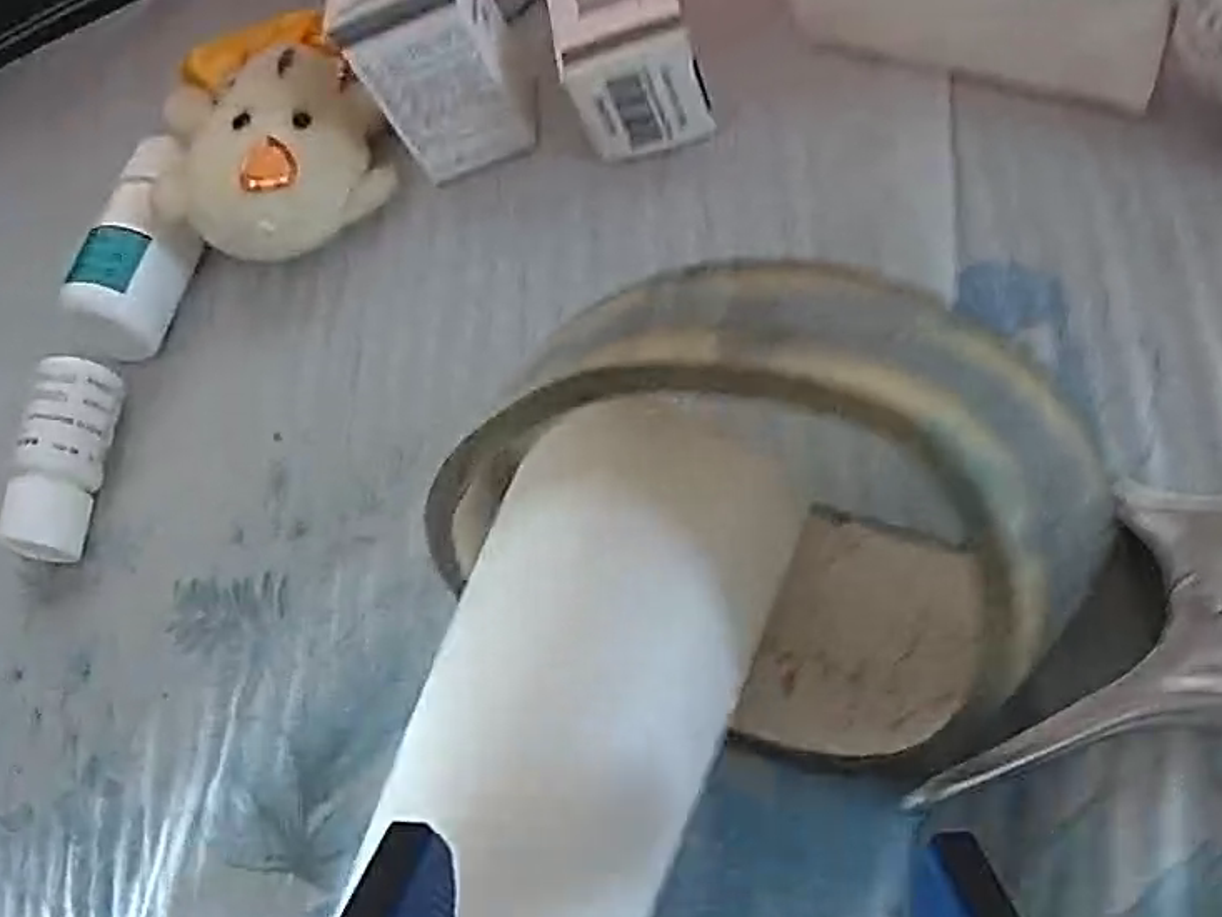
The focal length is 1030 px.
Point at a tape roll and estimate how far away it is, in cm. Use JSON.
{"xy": [901, 637], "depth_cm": 15.1}
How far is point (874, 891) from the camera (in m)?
0.156
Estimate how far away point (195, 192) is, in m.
0.216
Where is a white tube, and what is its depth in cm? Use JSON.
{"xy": [585, 682], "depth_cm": 13.2}
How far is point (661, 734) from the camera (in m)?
0.135
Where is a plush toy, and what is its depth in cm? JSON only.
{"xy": [279, 125], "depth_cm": 21.4}
